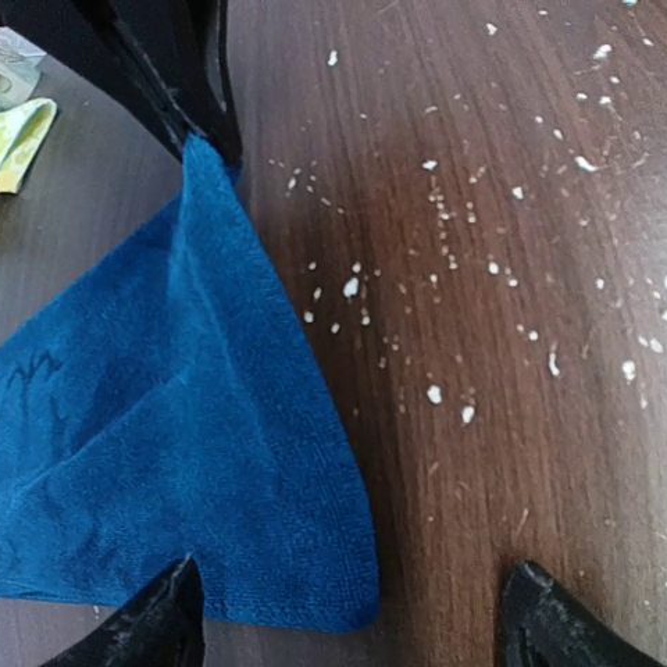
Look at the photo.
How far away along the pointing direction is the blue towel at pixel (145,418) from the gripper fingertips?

About 2.5 in along the axis.

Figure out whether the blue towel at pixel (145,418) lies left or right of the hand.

Looks like left.

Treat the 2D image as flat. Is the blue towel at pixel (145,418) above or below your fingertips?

In the 2D image, the blue towel at pixel (145,418) is above the fingertips.

